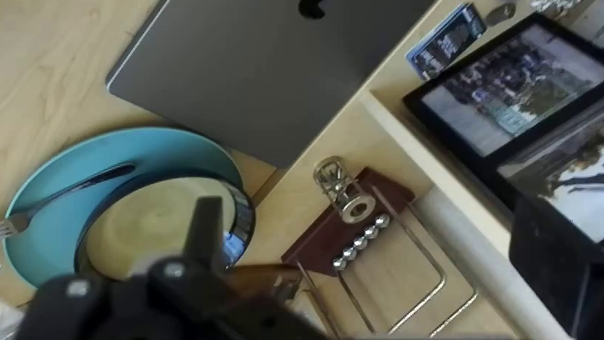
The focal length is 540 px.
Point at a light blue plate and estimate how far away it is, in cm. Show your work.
Position in the image: (164, 149)
Endpoints: (3, 245), (208, 139)
Size in the image = sqrt((208 - 3)^2 + (245 - 139)^2) = 231 px
Physical size ≈ 23.4 cm
Distance = focal length * physical size / size in the image = 540 * 23.4 / 231 = 54.7 cm
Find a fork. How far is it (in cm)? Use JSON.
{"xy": [12, 226], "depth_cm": 52.5}
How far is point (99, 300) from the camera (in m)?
0.104
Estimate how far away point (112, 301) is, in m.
0.111
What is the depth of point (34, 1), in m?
0.420
